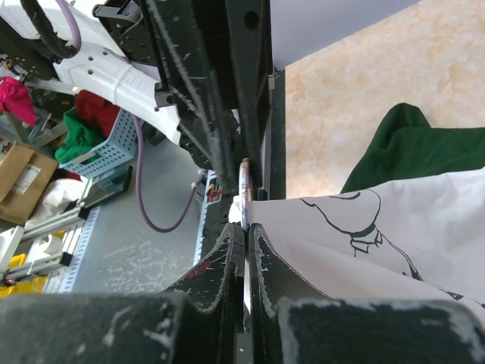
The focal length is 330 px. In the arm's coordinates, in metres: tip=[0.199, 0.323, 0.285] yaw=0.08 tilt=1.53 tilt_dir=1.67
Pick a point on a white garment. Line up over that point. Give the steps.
White garment: at (470, 230)
Where the gripper would land: (384, 342)
Gap right in the image ~ 0.111 m
Gap up in the image ~ 0.088 m
Image right, in the arm's axes = (cos(yaw), sin(yaw)) = (cos(0.08), sin(0.08)) = (0.997, 0.080)
Image up, in the arm's axes = (-sin(yaw), cos(yaw)) = (-0.080, 0.997)
Move = gap right * image right + gap up * image up = 0.111 * (0.997, 0.080) + 0.088 * (-0.080, 0.997) = (0.104, 0.097) m
New position = tip + move = (0.199, 0.323) + (0.104, 0.097) = (0.303, 0.420) m
Distance to move = sqrt(0.104**2 + 0.097**2) = 0.142 m
Lined up to begin with (within 0.02 m)? 0.142 >= 0.02, so no
